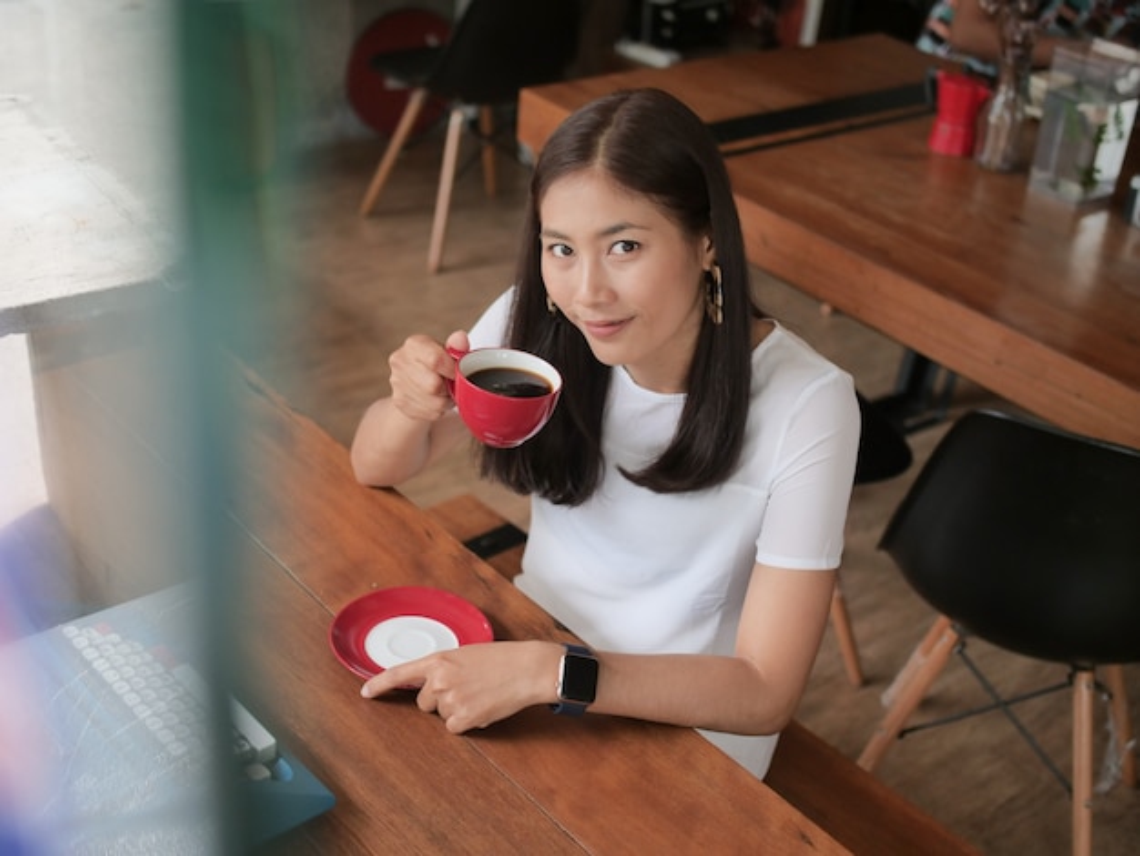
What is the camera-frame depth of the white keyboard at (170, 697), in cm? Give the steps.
Edge pixels: (62, 630), (269, 777)
Physical size parallel to the image plane: about 14.0 cm
Size in pixels = sqrt((269 - 62)^2 + (777 - 630)^2) = 254 px
Focal length: about 1320 px
Depth = focal length * physical size / size in pixels = 1320 * 14.0 / 254 = 72.8 cm
